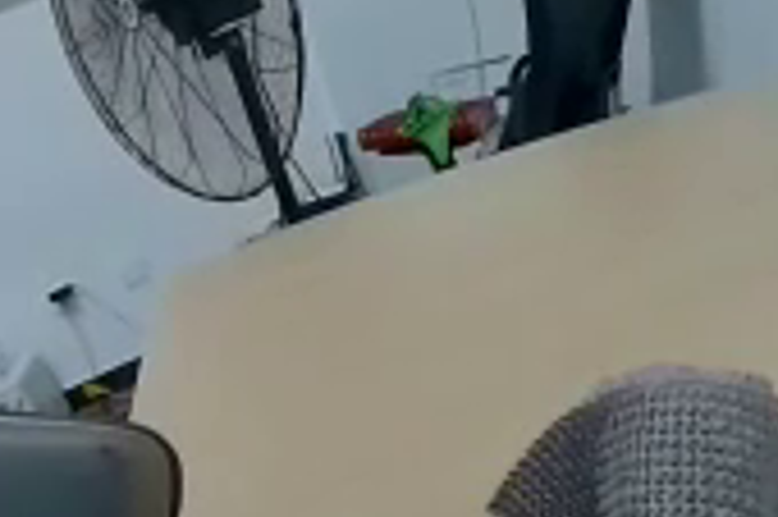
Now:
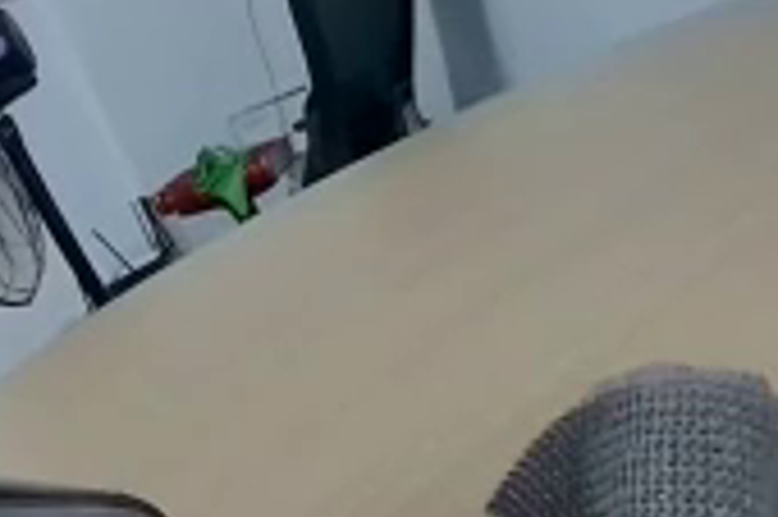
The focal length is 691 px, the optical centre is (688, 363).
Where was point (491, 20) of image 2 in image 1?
[705, 21]
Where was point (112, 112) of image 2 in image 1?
[321, 48]
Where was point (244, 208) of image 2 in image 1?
[444, 158]
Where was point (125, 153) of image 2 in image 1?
[330, 88]
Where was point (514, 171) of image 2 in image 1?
[772, 153]
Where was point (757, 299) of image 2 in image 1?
out of view
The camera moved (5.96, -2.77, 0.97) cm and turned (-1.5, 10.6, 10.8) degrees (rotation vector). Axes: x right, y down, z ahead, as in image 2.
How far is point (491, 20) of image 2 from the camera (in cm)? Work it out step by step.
Same point in image 1: (705, 21)
Lens distortion: too large to triangulate
Estimated depth: about 139.3 cm
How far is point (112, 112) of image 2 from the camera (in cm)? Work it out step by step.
Same point in image 1: (321, 48)
Lens distortion: too large to triangulate
Estimated depth: about 169.7 cm
